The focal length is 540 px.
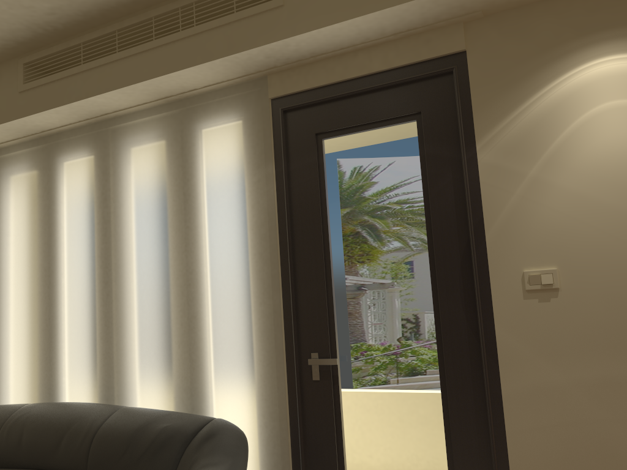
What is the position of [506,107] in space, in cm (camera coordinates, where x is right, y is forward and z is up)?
(83, 234, 55)

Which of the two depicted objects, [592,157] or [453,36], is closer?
[592,157]

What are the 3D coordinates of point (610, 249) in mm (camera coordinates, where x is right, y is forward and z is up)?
(1160, 2123, -59)

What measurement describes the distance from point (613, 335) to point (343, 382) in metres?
1.18

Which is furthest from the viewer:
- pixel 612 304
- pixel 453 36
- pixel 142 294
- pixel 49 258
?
pixel 49 258

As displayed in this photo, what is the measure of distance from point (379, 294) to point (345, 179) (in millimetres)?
592

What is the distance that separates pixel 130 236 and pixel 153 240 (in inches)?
6.9

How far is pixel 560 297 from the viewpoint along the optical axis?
2.19m

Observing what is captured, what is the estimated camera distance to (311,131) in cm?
276

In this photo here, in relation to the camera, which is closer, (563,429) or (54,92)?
(563,429)

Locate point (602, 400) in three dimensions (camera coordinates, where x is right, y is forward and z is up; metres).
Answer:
(1.11, 2.09, -0.64)

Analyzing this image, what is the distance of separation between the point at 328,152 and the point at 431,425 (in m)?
1.38

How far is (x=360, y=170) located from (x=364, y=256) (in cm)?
42

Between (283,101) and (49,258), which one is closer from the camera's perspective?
(283,101)

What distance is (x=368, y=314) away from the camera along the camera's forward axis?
8.50 feet

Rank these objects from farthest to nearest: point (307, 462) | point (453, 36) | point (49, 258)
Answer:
1. point (49, 258)
2. point (307, 462)
3. point (453, 36)

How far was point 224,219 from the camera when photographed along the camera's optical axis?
9.53 ft

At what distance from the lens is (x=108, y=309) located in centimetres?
321

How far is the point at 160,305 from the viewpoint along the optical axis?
10.00 ft

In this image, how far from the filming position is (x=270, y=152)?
111 inches

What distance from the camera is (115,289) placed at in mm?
3204

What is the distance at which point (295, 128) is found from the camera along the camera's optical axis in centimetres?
281

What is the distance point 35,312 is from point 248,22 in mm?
2289
